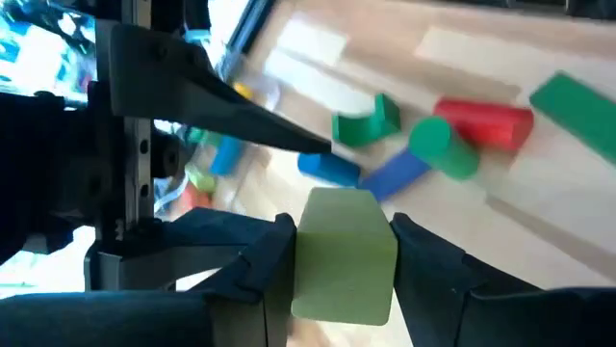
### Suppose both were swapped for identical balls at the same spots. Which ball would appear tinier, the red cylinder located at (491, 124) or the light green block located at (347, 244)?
the red cylinder

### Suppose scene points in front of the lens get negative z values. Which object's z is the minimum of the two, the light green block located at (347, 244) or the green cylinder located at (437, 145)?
the green cylinder

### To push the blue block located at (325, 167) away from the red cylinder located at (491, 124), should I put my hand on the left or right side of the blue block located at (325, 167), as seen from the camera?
right

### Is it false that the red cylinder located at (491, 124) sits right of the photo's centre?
no

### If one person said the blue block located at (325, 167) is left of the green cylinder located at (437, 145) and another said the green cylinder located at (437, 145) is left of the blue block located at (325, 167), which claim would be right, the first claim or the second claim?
the first claim

